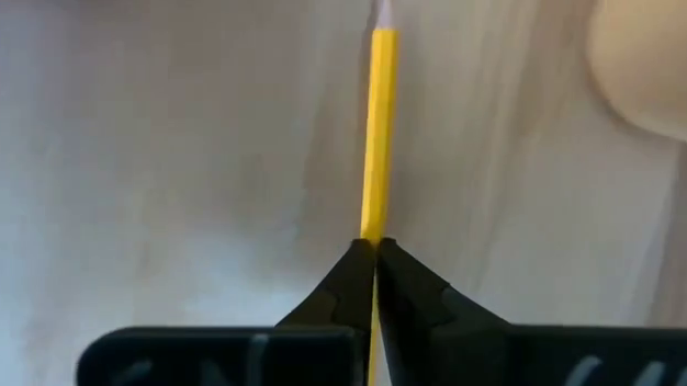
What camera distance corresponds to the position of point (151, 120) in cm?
10.2

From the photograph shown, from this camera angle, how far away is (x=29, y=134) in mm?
97

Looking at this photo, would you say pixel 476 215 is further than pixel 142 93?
Yes

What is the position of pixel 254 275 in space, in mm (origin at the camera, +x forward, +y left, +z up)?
(113, 28, -26)

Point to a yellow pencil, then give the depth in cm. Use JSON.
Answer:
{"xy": [379, 126], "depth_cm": 10.8}

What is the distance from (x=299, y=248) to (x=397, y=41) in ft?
0.232

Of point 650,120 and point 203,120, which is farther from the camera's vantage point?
point 650,120

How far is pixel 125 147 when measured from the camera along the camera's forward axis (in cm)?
10.2

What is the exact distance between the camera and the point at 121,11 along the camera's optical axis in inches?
3.79

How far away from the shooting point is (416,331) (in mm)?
64

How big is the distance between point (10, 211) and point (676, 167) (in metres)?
0.221

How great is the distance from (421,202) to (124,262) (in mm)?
94

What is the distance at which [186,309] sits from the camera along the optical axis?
0.111 meters

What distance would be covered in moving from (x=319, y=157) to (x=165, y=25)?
56 millimetres

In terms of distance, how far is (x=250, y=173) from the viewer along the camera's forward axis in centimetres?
10.8

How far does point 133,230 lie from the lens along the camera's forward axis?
0.105 m

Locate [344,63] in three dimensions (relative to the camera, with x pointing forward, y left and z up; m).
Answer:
(0.107, 0.000, 0.039)
